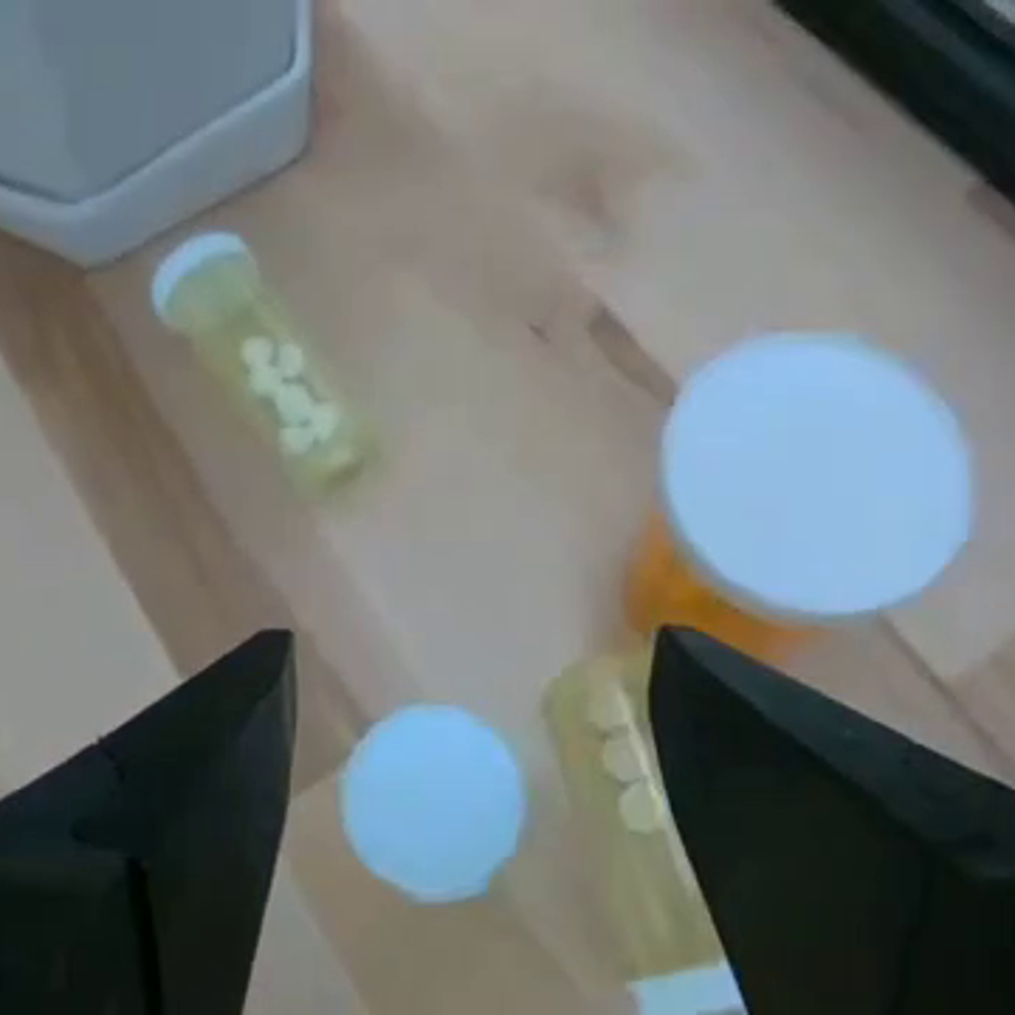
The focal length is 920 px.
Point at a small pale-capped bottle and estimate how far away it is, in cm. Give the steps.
Location: (435, 804)
Edges: (358, 742), (510, 859)
Size in the image = √((510 − 358)² + (859 − 742)²) = 192 px
Real size ≈ 2.7 cm
Distance from the camera = focal length × real size ÷ size in the image = 920 × 2.7 ÷ 192 = 12.9 cm
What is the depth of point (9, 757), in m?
0.202
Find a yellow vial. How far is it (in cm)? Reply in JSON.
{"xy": [621, 759], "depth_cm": 18.5}
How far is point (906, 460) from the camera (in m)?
0.132
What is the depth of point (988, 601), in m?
0.188
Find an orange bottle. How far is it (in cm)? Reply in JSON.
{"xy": [810, 491], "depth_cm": 13.3}
